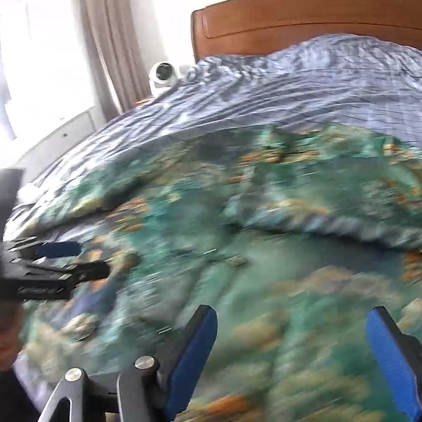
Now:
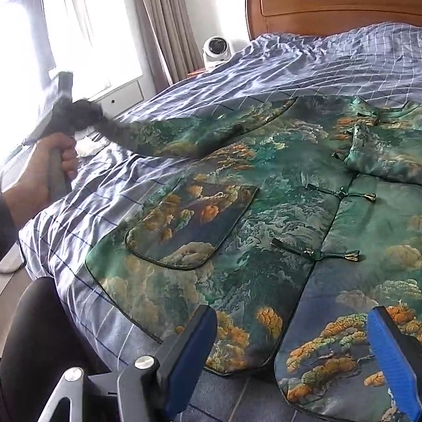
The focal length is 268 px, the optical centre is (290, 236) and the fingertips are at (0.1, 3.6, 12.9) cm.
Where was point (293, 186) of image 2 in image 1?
[169, 250]
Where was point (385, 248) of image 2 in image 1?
[234, 327]
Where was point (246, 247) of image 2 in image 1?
[118, 322]
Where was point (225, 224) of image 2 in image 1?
[108, 295]
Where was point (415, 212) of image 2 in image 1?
[284, 276]
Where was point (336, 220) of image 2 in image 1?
[194, 293]
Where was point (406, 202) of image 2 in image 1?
[279, 261]
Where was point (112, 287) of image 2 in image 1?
[31, 352]
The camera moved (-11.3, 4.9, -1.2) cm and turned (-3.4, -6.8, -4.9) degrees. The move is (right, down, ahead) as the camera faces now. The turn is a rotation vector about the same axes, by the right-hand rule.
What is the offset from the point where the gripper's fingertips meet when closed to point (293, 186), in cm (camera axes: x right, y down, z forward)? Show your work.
Same point in image 1: (169, 250)
Lens distortion: too large to triangulate
Depth ≈ 32.1 cm
Right of the camera = (x - centre x) · depth / focal length = (293 - 290) · 32.1 / 268 = 0.4 cm
Down from the camera = (y - centre y) · depth / focal length = (186 - 236) · 32.1 / 268 = -6.0 cm
From the fingertips = (right, down, depth) - fingertips = (0.4, -6.0, 32.1) - (0.1, 3.6, 12.9) = (0.3, -9.6, 19.2) cm
Between the fingers? no
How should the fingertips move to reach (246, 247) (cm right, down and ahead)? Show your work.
Same point in image 1: (118, 322)
Lens distortion: too large to triangulate
Depth ≈ 26.1 cm
Right of the camera = (x - centre x) · depth / focal length = (246 - 290) · 26.1 / 268 = -4.3 cm
Down from the camera = (y - centre y) · depth / focal length = (247 - 236) · 26.1 / 268 = 1.1 cm
From the fingertips = (right, down, depth) - fingertips = (-4.3, 1.1, 26.1) - (0.1, 3.6, 12.9) = (-4.4, -2.5, 13.2) cm
Between the fingers? no
